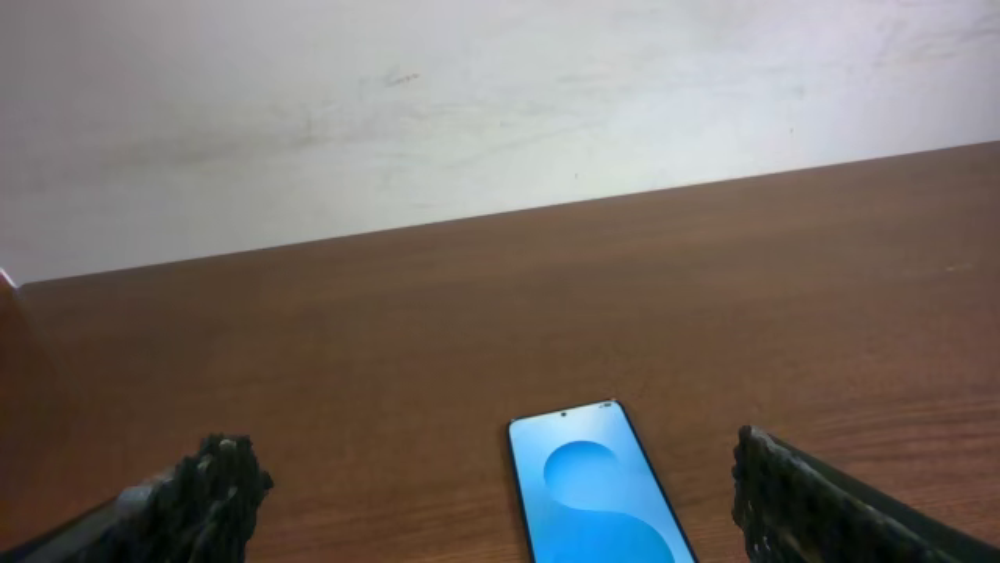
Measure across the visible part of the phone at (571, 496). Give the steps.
True size ≈ 7.3 cm
Endpoints: (523, 506), (656, 480)
Size in pixels = √((656 - 523)² + (506 - 480)²) = 136 px
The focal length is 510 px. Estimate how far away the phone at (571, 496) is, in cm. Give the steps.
Distance = focal length × true size / size in pixels = 510 × 7.3 / 136 = 27.4 cm
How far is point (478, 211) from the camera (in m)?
0.623
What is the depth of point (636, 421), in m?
0.317
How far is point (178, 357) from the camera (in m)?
0.440
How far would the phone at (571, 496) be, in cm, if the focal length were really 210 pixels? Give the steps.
Distance = focal length × true size / size in pixels = 210 × 7.3 / 136 = 11.3 cm
